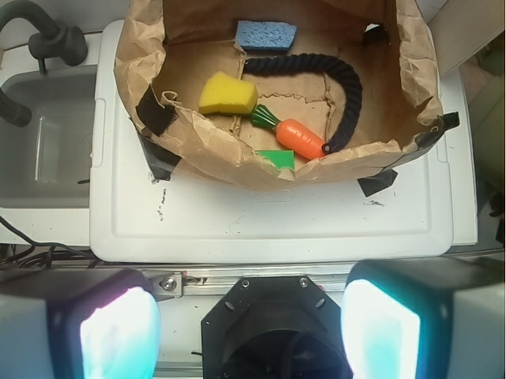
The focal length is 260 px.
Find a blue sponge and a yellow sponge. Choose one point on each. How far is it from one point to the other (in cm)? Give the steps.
Blue sponge: at (255, 35), depth ≈ 28.1 cm
Yellow sponge: at (229, 95), depth ≈ 26.5 cm
Difference across the image ≈ 7.9 cm
Depth difference = 28.1 - 26.5 = 1.6 cm
Distance = √(difference across the image² + depth difference²) = √(7.9² + 1.6²) = 8.1 cm
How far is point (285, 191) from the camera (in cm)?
28.9
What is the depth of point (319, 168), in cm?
17.1
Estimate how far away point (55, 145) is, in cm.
38.5
